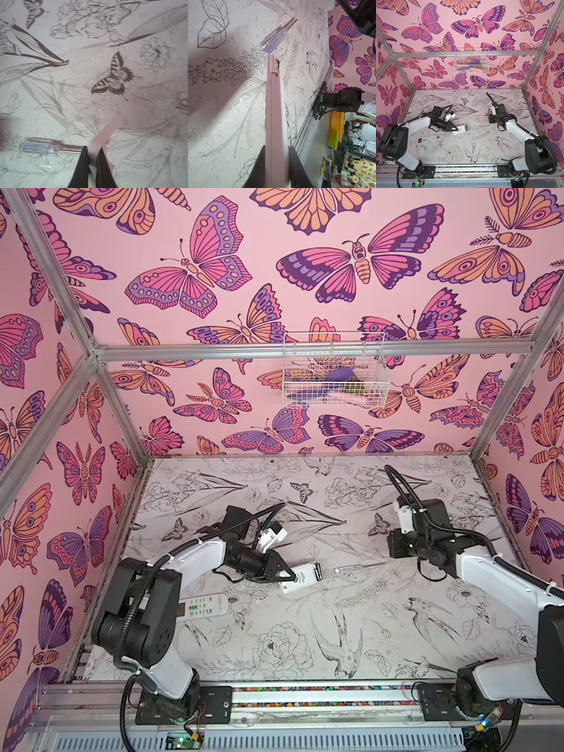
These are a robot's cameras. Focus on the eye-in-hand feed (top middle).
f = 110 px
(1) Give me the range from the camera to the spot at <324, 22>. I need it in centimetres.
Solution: The camera is 48.4 cm from the spot at <324, 22>.
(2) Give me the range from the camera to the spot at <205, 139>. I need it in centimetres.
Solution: The camera is 12.3 cm from the spot at <205, 139>.
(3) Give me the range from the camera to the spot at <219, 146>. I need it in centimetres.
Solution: The camera is 13.8 cm from the spot at <219, 146>.
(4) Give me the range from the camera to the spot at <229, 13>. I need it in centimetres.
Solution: The camera is 13.3 cm from the spot at <229, 13>.
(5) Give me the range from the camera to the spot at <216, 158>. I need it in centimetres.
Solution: The camera is 13.6 cm from the spot at <216, 158>.
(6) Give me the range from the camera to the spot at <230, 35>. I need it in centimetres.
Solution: The camera is 13.6 cm from the spot at <230, 35>.
